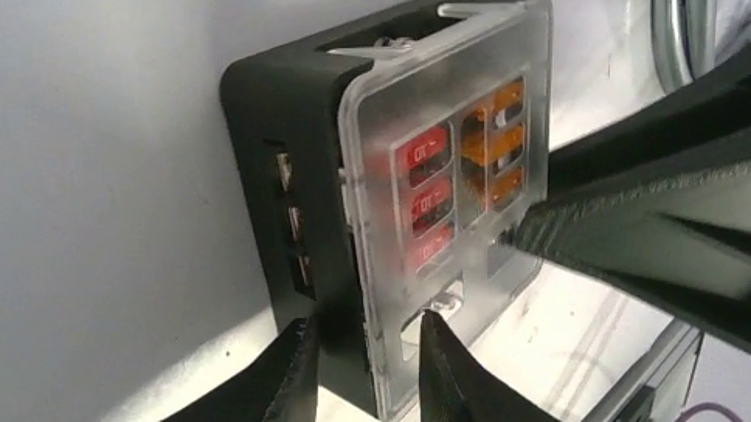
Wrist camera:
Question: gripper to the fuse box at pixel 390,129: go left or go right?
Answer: Right.

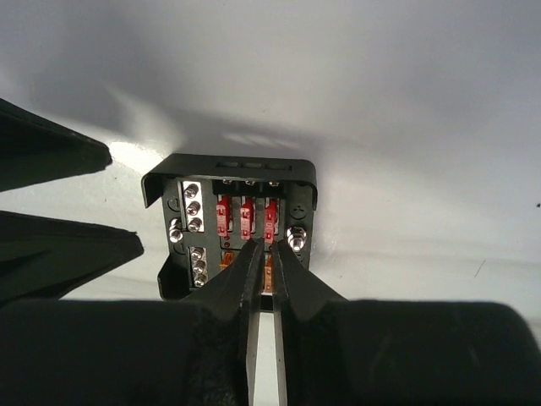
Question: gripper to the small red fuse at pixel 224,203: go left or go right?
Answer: Left.

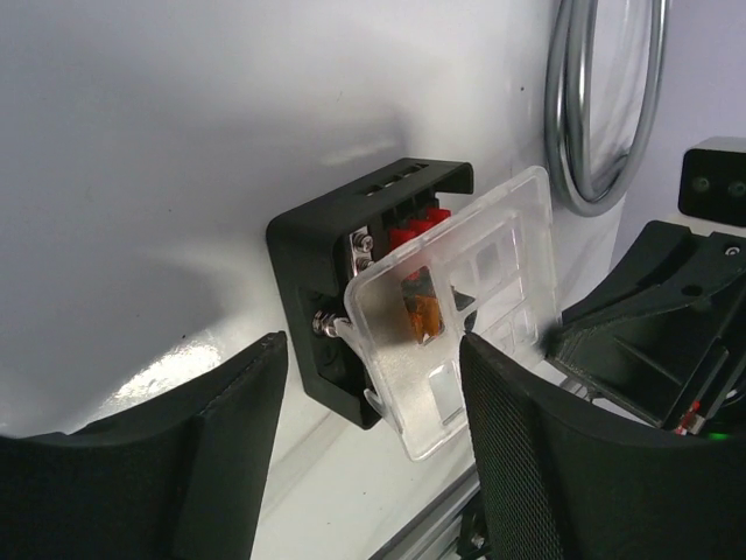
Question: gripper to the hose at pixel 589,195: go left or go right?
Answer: Right.

